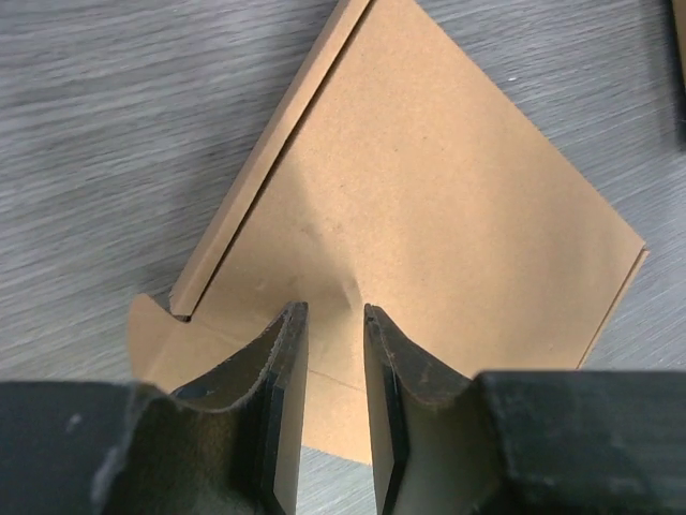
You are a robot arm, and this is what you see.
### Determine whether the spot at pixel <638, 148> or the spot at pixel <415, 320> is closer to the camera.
Going with the spot at pixel <415, 320>.

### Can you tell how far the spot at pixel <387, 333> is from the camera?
11.0 cm, roughly.

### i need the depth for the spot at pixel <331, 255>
About 15.3 cm.

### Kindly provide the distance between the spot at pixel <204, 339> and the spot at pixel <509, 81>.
approx 18.0 cm

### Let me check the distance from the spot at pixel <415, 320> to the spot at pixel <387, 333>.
Straight line: 6.8 cm.

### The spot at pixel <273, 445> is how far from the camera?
7.3 cm.

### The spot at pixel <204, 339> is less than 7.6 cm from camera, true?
No.

